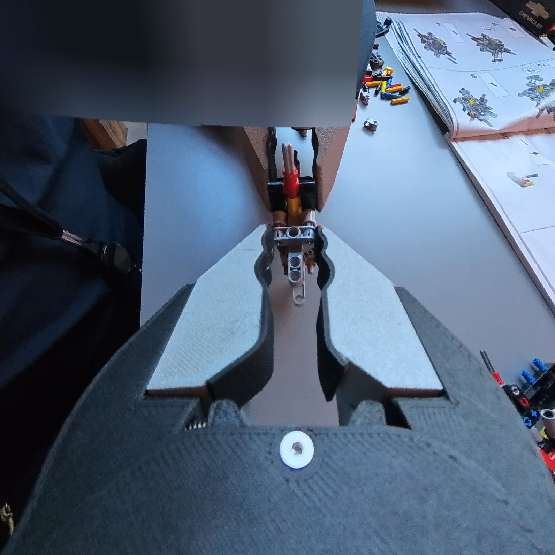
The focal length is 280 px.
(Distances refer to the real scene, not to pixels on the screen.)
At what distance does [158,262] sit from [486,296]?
28.2cm

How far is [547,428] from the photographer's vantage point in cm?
17.1

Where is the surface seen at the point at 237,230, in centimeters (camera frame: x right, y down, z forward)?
(-3.5, -4.4, 25.3)

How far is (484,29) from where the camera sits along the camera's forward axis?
379 mm

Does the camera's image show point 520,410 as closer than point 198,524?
No

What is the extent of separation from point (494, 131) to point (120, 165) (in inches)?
19.28

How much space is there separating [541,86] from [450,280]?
0.959 feet

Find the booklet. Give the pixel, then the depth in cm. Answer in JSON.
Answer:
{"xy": [540, 175], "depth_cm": 27.7}

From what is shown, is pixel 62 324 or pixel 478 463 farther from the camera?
pixel 62 324

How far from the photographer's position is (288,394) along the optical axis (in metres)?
0.206

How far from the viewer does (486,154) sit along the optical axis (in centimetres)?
28.8

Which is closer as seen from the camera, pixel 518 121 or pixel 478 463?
pixel 478 463

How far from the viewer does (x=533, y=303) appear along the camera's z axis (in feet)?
0.768

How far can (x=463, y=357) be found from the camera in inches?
2.76

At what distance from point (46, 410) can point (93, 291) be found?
10.6 centimetres

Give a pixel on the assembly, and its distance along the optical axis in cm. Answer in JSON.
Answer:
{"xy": [292, 206], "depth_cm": 14.6}

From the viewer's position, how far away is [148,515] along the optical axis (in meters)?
0.047

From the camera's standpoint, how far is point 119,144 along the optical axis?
43.25 inches

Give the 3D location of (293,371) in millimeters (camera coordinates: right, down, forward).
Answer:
(12, 67, 212)
